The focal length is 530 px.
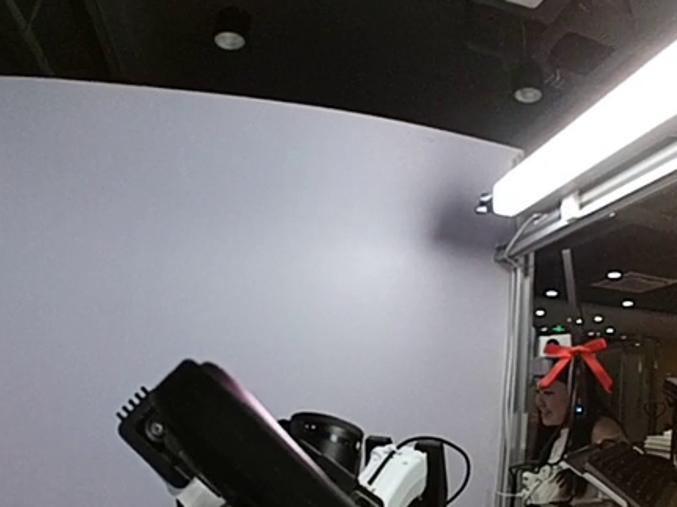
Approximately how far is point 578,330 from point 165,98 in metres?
0.726

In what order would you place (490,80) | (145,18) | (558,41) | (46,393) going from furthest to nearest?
(490,80), (145,18), (558,41), (46,393)

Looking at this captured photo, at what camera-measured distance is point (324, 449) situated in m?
0.343

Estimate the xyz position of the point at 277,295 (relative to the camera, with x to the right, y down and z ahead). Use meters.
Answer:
(-0.091, 0.062, 0.777)

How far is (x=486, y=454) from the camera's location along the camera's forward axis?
30.05 inches

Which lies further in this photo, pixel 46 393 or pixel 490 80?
pixel 490 80

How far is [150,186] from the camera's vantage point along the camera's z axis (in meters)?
0.789

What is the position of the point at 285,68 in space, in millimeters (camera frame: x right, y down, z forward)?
(-313, -1057, 2895)

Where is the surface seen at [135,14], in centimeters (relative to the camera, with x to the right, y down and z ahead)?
(-109.9, -129.6, 253.8)

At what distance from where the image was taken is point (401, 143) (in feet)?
2.831

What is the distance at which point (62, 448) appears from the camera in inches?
26.64

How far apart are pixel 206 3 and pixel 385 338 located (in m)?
2.317

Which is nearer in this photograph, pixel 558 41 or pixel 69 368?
pixel 69 368

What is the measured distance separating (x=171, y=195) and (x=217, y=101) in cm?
17.6

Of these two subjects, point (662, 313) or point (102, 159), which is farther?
point (662, 313)

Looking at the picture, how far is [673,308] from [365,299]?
436.3 centimetres

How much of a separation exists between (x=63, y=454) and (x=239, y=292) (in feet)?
1.197

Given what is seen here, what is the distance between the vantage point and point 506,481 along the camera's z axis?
746 mm

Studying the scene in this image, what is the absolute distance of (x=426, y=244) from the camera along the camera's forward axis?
828 millimetres

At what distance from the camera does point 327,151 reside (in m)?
0.842

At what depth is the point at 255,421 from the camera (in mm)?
88

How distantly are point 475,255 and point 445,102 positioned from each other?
2422 millimetres

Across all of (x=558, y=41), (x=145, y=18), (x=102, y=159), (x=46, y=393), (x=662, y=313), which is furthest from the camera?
(x=662, y=313)
